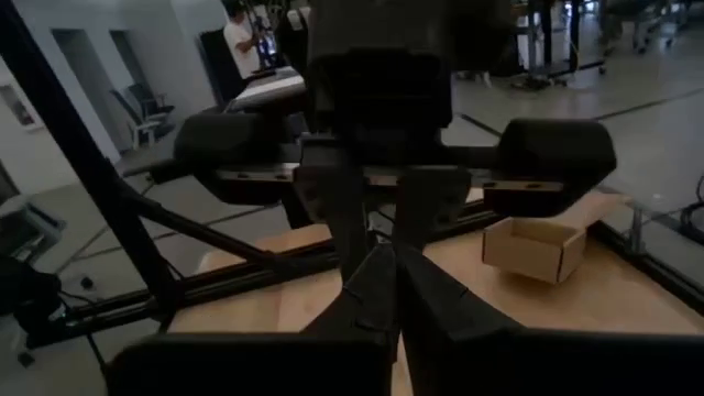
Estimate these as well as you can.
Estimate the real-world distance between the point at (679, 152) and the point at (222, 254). 100.9 in
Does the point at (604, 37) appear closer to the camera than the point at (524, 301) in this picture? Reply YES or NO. NO
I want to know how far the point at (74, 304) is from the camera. 27.8 in
